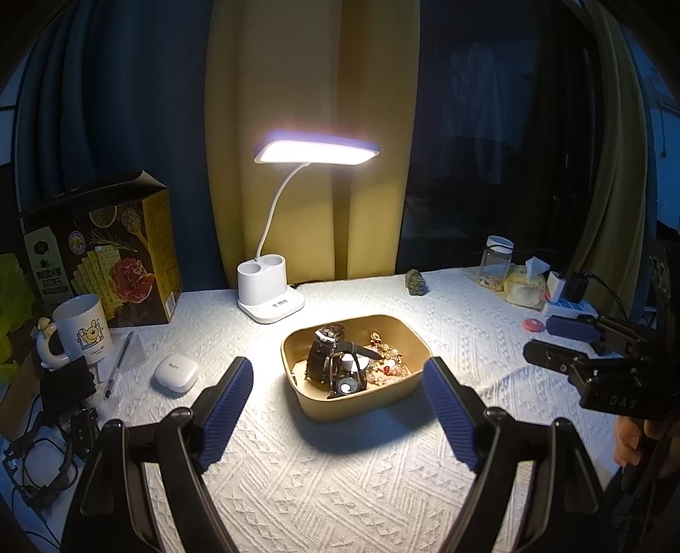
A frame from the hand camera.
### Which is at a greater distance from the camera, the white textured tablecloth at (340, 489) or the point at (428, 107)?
point at (428, 107)

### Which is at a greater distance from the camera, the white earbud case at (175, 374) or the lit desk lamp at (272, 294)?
lit desk lamp

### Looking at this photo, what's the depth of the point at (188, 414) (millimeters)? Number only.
66

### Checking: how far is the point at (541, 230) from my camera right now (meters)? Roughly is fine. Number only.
0.61

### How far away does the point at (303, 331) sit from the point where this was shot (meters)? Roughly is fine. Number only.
0.32

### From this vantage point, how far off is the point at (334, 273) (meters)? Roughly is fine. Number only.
0.56

